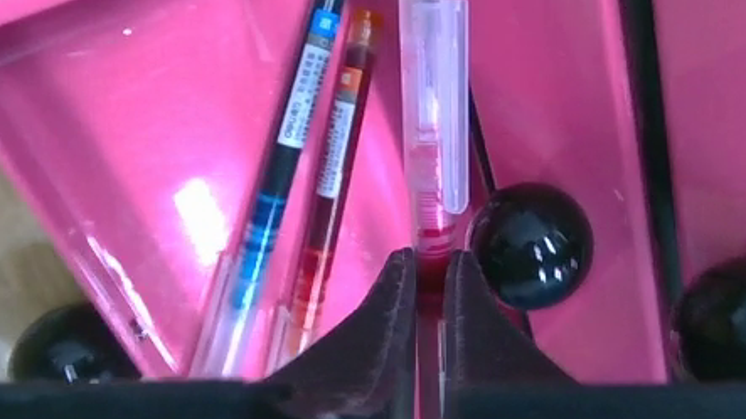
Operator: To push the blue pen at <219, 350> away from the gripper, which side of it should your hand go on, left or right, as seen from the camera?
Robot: Right.
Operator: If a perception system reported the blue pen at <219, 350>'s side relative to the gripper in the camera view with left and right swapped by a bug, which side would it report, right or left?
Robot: Right.
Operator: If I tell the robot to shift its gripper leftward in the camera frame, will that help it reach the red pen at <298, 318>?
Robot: Yes.
